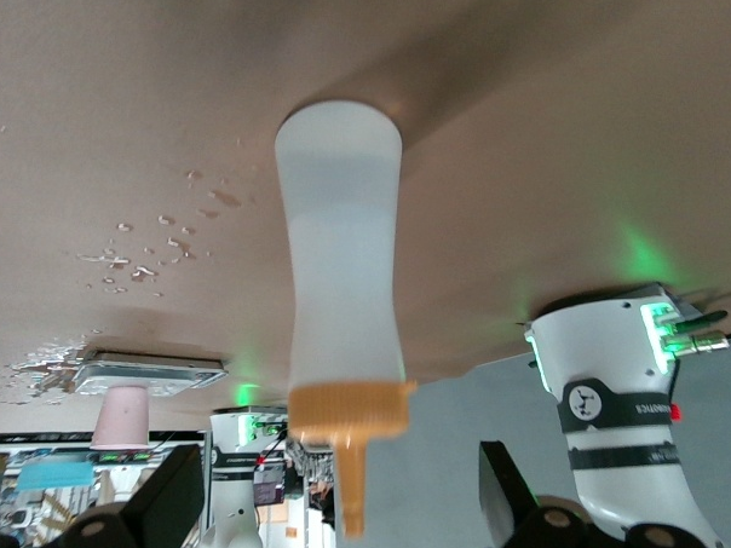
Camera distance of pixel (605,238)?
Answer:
Roughly 16.1 inches.
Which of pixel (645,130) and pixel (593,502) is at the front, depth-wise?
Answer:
Looks like pixel (645,130).
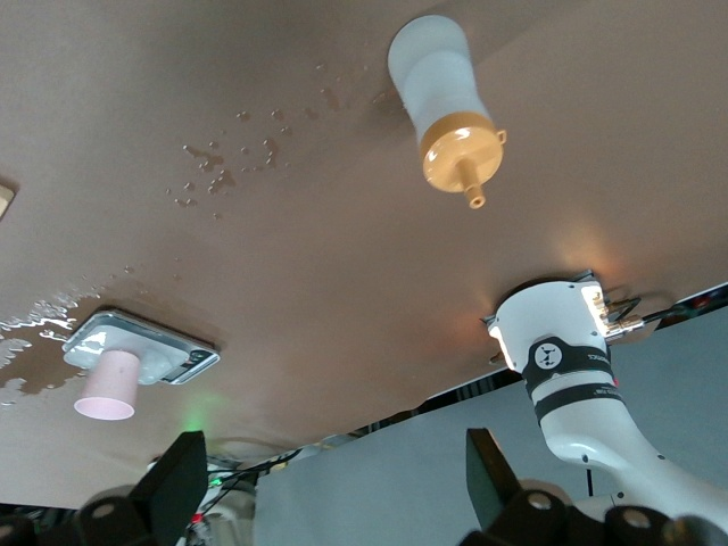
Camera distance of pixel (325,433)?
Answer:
Roughly 44.1 inches.
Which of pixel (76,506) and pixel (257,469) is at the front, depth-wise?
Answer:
Looks like pixel (257,469).
